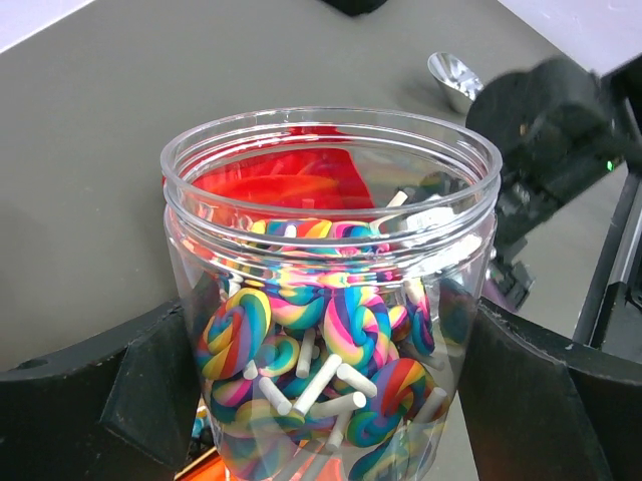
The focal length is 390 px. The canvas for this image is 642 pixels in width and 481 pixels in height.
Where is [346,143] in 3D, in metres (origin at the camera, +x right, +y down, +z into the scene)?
(0.007, -0.034, 0.138)

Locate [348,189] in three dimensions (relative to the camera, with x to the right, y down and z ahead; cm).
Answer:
(0.8, -1.9, 14.5)

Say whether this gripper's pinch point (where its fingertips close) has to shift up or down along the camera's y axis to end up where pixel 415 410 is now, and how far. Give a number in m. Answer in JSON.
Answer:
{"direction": "down", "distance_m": 0.022}

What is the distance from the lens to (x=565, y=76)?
229mm

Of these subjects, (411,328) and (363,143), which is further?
(363,143)

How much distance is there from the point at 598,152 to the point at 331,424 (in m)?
0.252

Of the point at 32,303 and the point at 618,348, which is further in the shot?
the point at 618,348

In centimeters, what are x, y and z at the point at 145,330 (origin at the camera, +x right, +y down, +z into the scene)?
(-4.5, 2.2, 9.6)

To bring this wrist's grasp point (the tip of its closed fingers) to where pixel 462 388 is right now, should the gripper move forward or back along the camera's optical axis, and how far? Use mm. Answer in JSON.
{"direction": "back", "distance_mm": 27}

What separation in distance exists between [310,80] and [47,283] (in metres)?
0.368

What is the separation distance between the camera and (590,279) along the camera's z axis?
522mm

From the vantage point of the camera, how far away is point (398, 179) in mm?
135

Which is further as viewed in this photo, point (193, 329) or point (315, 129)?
point (315, 129)

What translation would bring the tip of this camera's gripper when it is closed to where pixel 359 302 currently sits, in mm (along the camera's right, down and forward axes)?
(6, -7, -70)

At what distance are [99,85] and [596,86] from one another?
1.498 ft

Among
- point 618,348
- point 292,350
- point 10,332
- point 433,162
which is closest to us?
point 292,350

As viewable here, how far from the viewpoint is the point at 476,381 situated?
0.363 ft

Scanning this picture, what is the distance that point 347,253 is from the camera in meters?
0.074

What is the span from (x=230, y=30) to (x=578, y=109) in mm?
425

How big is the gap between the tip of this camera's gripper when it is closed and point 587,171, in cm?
21.5

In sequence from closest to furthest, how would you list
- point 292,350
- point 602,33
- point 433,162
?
1. point 292,350
2. point 433,162
3. point 602,33

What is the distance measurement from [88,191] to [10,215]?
6.7 centimetres

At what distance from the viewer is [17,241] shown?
1.145 feet

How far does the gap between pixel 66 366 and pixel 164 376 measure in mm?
30

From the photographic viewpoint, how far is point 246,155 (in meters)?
0.132

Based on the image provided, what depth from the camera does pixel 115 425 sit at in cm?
7.8

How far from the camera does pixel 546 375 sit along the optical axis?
2.94 inches
